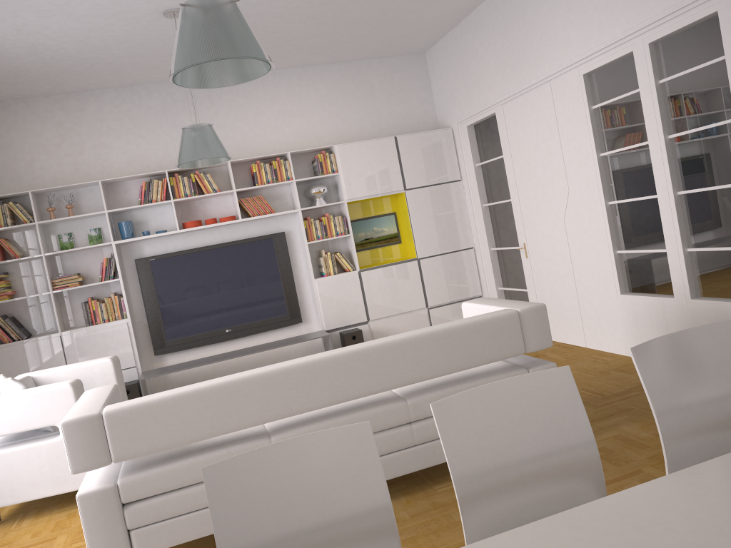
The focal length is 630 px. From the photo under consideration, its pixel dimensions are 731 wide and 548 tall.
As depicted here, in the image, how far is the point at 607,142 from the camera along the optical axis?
5126 mm

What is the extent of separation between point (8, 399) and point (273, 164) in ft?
12.5

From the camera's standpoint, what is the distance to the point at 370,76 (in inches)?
305

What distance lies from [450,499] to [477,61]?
4893 mm

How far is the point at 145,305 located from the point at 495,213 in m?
4.15

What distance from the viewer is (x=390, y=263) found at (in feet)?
24.3

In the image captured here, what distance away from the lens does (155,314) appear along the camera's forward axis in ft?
22.6

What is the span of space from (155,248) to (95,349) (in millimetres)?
1239

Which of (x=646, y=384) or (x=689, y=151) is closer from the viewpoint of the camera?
(x=646, y=384)

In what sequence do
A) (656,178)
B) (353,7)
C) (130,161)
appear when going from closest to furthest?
(656,178) < (353,7) < (130,161)

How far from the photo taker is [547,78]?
18.4 ft

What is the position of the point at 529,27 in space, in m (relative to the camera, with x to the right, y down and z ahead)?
(1.49, -2.12, 5.75)

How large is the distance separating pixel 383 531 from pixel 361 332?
5222 mm

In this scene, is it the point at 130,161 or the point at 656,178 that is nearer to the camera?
the point at 656,178

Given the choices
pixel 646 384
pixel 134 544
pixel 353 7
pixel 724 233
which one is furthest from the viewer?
pixel 353 7

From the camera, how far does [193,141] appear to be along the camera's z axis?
16.6 ft

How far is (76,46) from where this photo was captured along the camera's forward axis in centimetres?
551

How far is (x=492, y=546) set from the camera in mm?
1399

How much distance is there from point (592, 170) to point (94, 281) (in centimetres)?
513

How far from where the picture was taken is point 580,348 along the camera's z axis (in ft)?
19.3

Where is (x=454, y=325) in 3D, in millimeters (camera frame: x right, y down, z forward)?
(492, 356, 3503)

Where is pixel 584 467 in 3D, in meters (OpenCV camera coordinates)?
(0.66, 0.62, 1.90)

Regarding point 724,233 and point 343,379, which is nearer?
point 343,379
